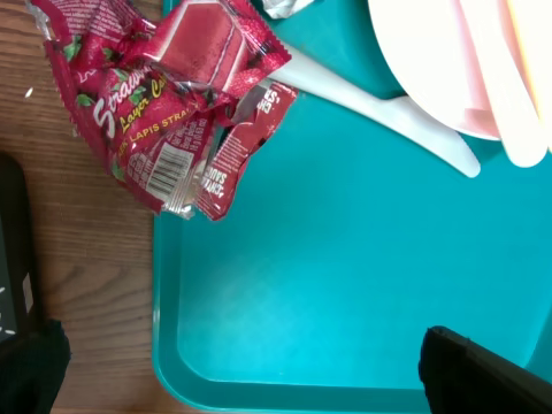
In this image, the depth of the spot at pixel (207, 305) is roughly 10.0 inches.
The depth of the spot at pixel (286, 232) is 9.7 inches.
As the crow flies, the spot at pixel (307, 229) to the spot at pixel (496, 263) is 5.5 inches.
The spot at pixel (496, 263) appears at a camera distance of 10.8 inches.
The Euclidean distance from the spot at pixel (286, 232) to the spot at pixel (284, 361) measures 4.0 inches.
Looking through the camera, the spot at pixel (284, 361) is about 10.8 inches away.
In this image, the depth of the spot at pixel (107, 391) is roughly 10.5 inches.
